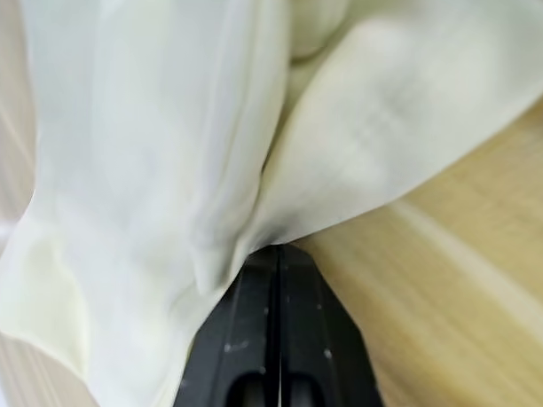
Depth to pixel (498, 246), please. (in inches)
2.6
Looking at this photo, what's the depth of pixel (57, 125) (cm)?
16.8
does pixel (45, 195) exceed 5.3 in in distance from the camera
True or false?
true
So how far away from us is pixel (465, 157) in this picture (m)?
0.062
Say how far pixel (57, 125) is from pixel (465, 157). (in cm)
20.8
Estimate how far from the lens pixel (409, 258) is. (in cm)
7.5
